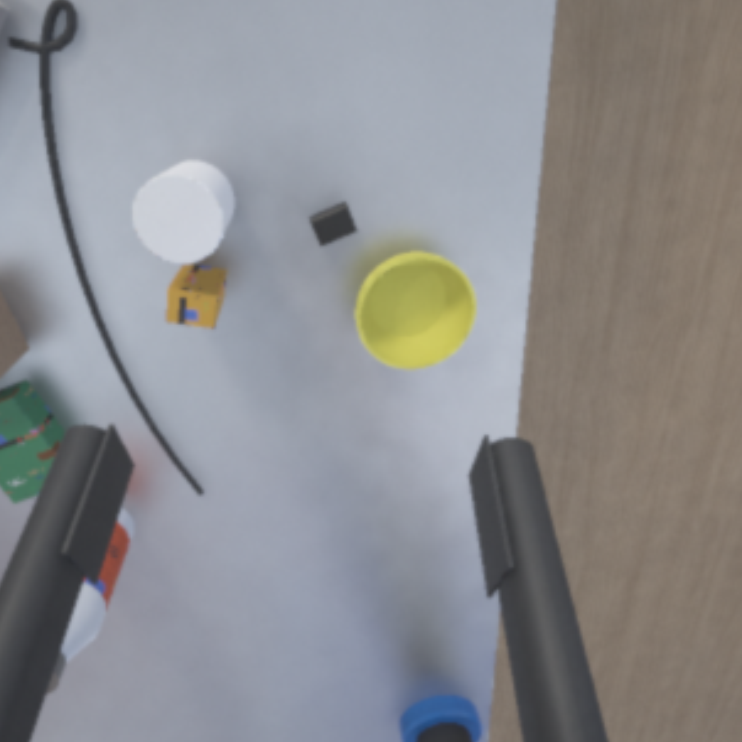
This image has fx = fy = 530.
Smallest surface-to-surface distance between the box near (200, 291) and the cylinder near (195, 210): 0.018 m
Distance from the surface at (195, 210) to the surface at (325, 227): 0.088 m
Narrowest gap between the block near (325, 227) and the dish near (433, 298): 0.026 m
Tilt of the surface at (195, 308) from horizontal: 1°
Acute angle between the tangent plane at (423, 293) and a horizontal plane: 0°
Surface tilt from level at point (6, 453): 0°
